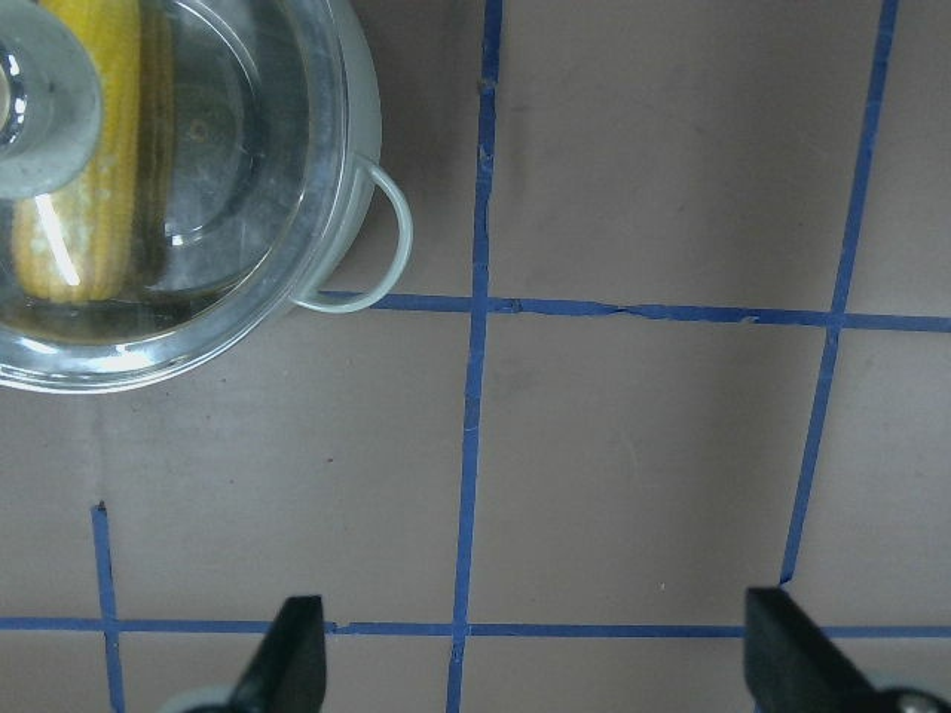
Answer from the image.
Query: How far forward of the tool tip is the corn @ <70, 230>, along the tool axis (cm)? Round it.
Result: 18
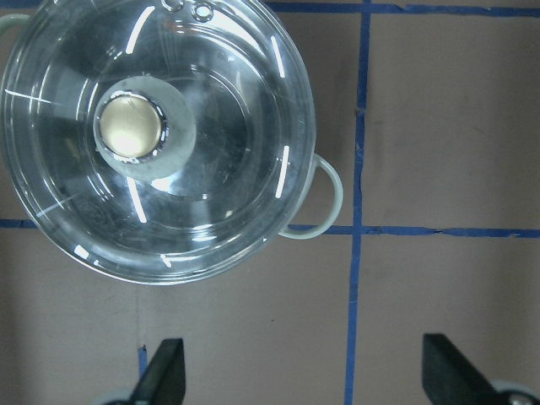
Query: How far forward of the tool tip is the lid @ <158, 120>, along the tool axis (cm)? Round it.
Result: 9
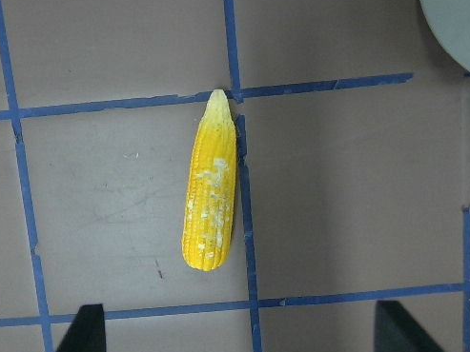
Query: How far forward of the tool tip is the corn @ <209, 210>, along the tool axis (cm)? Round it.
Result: 28
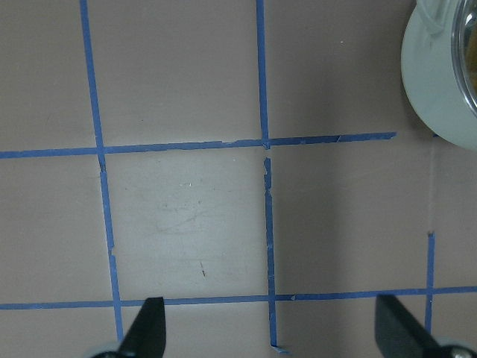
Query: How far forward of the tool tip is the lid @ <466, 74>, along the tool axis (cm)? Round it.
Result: 20
